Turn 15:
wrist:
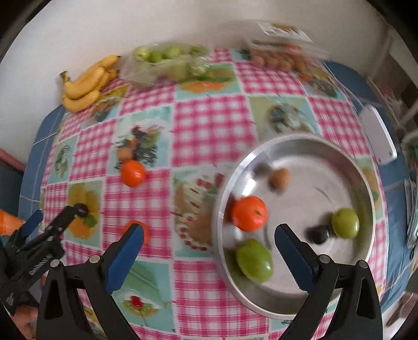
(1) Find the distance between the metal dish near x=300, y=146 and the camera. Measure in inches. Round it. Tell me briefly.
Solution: Looks like 7 inches.
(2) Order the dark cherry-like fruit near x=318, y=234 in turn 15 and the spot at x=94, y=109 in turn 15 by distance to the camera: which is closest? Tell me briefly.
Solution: That's the dark cherry-like fruit near x=318, y=234 in turn 15.
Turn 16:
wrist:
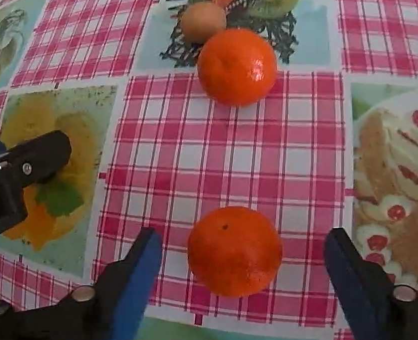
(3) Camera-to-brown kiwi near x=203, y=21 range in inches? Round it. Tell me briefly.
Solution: Depth: 6 inches.
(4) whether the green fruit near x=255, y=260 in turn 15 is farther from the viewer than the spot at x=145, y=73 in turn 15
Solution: no
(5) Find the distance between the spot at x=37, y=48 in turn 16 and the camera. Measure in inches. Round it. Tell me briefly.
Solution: 9 inches from the camera.
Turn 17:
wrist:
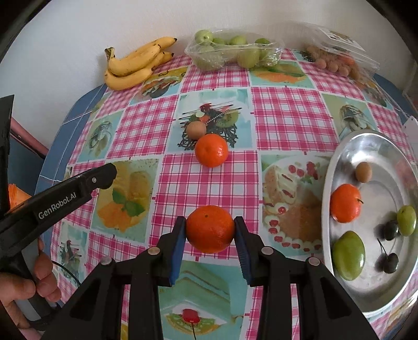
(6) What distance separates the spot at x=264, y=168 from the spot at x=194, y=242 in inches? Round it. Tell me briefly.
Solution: Roughly 5 inches in a straight line.
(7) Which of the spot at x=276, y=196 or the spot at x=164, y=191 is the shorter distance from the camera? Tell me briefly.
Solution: It looks like the spot at x=276, y=196 is nearer.
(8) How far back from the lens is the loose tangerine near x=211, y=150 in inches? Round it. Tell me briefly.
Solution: Around 6 inches.
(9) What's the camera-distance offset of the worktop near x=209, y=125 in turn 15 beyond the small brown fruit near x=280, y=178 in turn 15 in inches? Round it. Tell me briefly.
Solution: Just about 2 inches.
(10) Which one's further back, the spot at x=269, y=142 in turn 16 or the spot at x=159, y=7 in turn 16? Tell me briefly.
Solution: The spot at x=159, y=7 in turn 16 is more distant.
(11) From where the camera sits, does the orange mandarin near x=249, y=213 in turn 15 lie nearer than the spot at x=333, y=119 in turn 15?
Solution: yes
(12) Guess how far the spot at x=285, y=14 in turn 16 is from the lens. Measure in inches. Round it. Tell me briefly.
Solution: 6 inches from the camera.
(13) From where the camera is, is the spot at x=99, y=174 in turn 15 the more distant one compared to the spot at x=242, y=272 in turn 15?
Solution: yes
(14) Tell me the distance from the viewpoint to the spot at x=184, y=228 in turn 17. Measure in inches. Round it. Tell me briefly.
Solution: It's 4 inches away.
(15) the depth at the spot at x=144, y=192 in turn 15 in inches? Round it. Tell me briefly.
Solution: Its depth is about 9 inches.
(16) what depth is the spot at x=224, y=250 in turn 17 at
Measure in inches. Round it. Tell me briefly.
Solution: Close to 6 inches.
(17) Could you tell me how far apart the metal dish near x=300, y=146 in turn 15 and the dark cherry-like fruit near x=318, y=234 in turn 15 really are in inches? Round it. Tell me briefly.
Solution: About 5 inches, straight-line.
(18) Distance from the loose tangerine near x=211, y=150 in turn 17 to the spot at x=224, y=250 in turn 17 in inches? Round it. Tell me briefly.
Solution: 4 inches
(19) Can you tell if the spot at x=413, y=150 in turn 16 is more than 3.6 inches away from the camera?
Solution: yes
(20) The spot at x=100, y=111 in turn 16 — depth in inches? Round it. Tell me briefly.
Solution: 7 inches.
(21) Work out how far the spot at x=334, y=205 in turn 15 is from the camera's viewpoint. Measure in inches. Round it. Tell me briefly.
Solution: Its depth is about 7 inches.
